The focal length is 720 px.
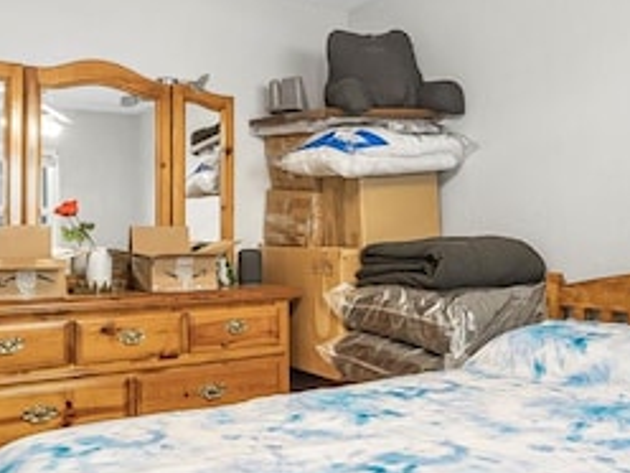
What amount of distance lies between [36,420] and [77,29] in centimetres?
170

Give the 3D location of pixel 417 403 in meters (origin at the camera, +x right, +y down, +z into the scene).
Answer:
(0.27, 0.44, 1.88)

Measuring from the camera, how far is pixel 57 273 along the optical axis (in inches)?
108

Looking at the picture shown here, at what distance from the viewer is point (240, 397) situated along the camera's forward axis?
10.1 feet

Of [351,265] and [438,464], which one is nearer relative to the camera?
[438,464]

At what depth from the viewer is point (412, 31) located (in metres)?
3.56

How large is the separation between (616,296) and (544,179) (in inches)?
23.5

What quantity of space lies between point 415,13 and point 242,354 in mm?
1849

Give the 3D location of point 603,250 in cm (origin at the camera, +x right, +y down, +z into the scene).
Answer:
(108, 5, 272)

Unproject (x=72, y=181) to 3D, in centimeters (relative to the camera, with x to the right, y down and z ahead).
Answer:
(-108, -24, 317)

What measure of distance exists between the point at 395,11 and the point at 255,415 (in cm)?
256

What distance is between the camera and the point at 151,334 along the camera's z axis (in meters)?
2.85

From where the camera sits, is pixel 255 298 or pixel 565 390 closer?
pixel 565 390

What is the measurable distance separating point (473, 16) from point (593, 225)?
1111mm

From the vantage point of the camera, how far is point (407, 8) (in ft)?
11.8

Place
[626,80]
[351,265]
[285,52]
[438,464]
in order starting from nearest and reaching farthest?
[438,464]
[626,80]
[351,265]
[285,52]

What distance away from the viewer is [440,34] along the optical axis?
11.2 feet

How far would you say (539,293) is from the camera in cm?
286

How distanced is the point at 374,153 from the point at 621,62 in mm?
993

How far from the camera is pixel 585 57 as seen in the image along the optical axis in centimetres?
278

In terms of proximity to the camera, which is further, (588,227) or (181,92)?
(181,92)

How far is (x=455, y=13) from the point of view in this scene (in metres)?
3.33

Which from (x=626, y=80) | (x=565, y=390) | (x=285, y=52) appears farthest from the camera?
(x=285, y=52)
